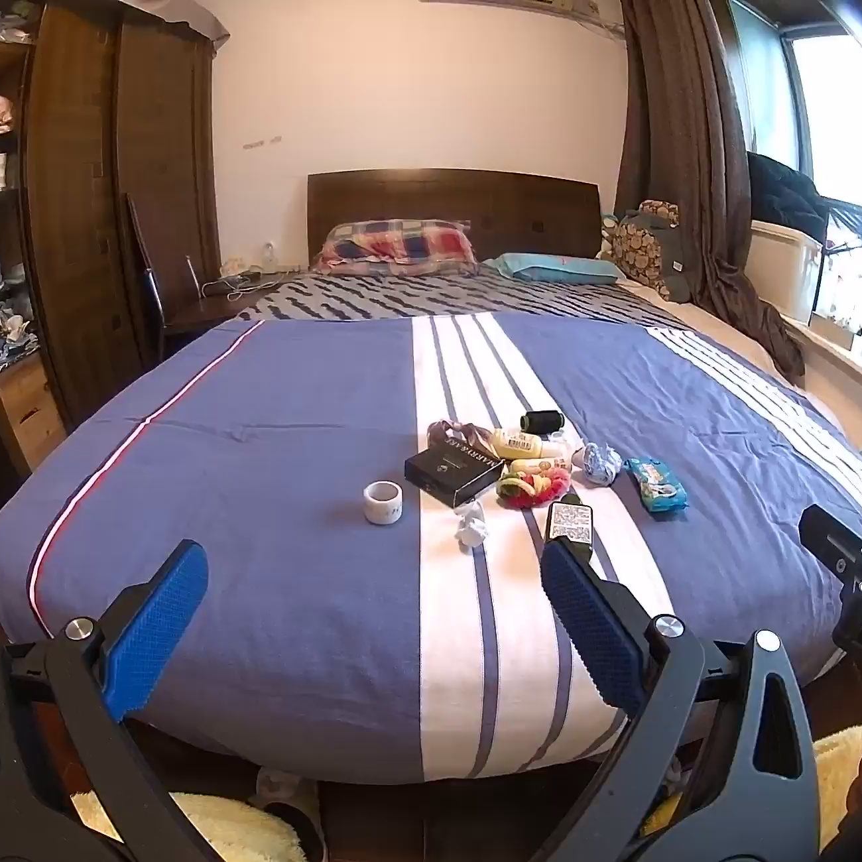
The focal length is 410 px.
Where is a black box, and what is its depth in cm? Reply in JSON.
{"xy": [451, 471], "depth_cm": 38.8}
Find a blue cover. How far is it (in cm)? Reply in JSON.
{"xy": [341, 648], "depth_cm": 25.1}
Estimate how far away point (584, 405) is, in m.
0.529
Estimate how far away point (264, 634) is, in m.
0.259
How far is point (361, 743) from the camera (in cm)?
22.7
